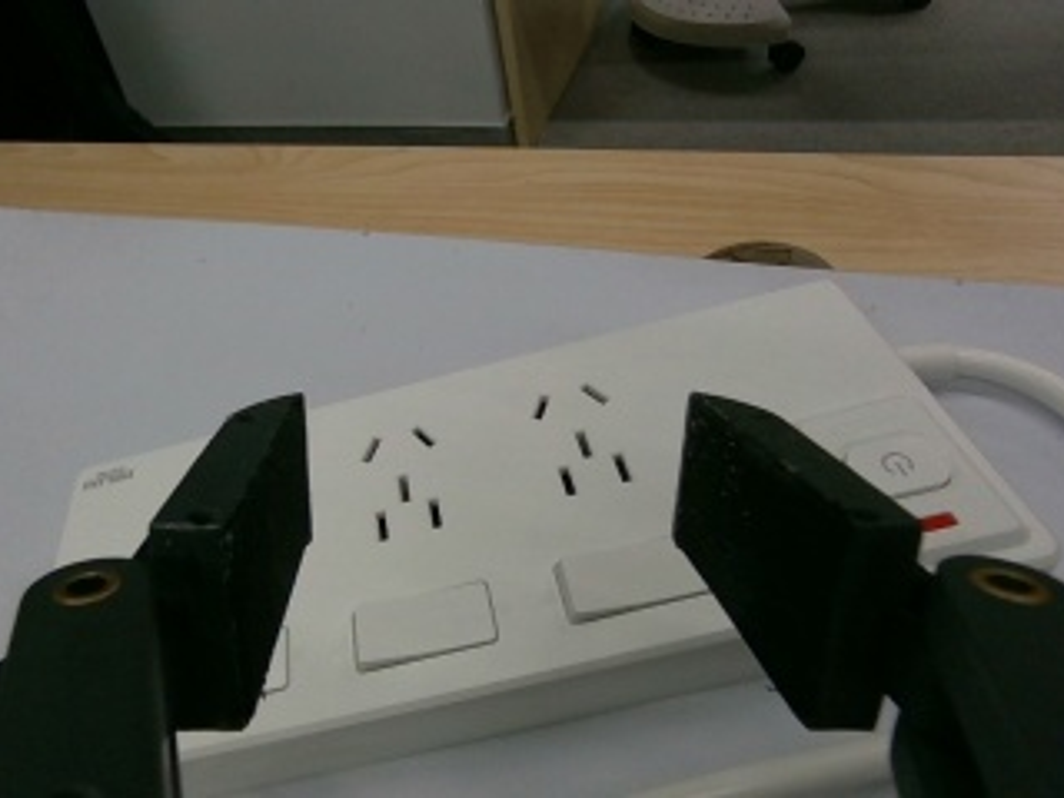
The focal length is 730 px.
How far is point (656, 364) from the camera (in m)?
0.182
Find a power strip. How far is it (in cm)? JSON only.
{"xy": [503, 606], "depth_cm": 14.9}
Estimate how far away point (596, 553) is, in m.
0.150
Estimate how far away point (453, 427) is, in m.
0.183
